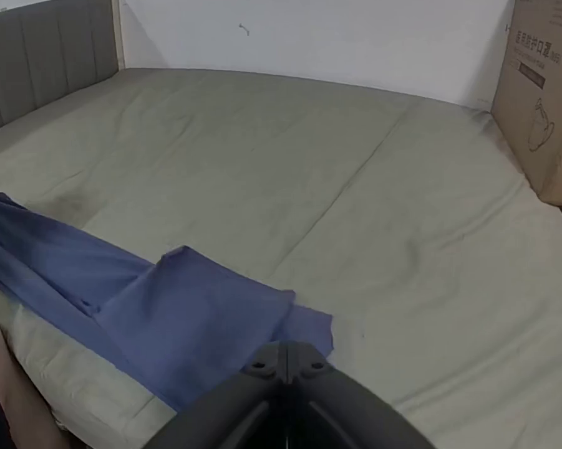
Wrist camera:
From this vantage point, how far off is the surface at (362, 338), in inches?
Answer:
~14.8 in
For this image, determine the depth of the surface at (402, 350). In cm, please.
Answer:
~36.4 cm
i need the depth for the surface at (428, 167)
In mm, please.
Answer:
~702 mm
